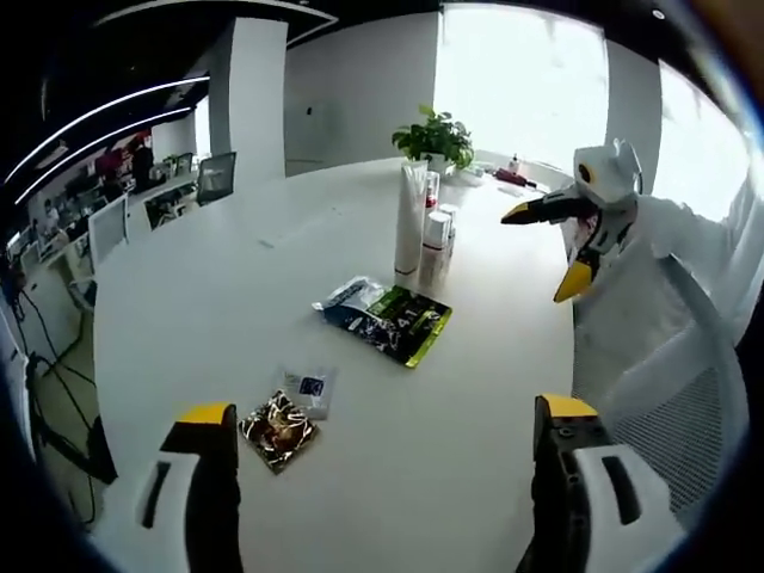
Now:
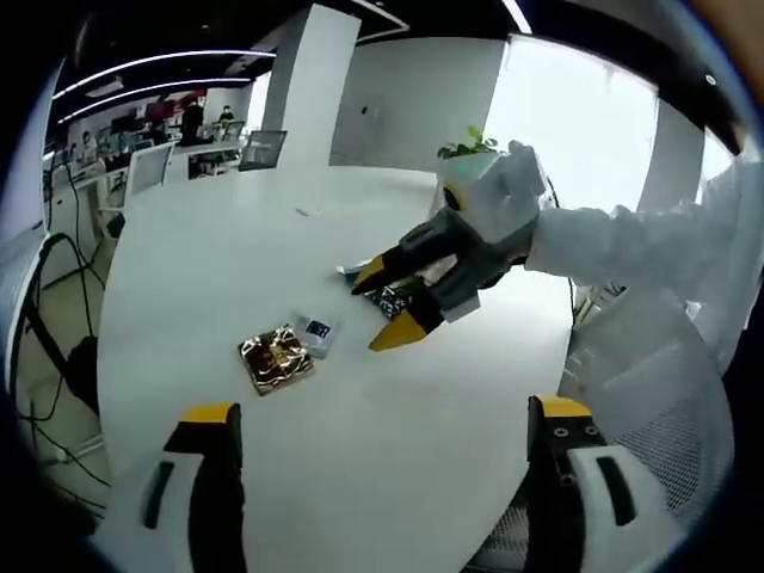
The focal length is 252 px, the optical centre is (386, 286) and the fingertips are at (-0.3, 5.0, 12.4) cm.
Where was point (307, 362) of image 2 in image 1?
[310, 428]
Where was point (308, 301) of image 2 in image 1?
[293, 352]
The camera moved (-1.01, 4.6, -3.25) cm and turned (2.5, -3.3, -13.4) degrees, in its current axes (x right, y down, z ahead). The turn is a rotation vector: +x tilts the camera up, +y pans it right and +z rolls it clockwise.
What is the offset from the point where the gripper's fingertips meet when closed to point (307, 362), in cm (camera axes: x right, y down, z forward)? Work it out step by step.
Same point in image 1: (310, 428)
Lens distortion: too large to triangulate
Estimated depth: about 23.0 cm
Right of the camera: about -7.7 cm
Down from the camera: about 7.4 cm
From the fingertips = (right, down, depth) - fingertips = (-7.7, 7.4, 23.0) - (-0.3, 5.0, 12.4) = (-7.4, 2.4, 10.6) cm
Between the fingers? no
